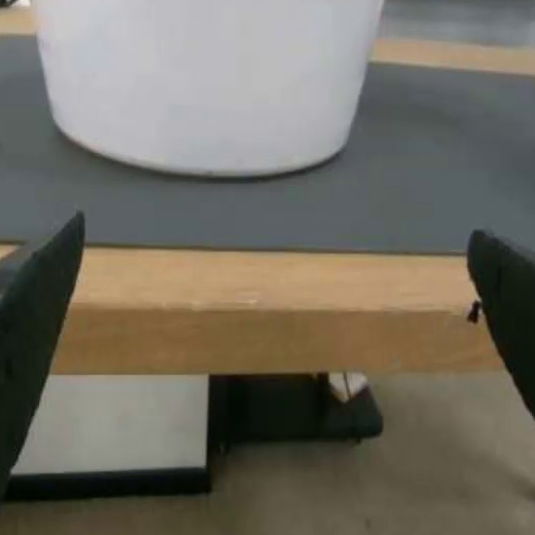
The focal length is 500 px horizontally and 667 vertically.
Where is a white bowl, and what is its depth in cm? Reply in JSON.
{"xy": [206, 39], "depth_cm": 23.7}
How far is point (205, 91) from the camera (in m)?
0.251
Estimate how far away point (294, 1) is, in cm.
24.0
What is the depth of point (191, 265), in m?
0.217
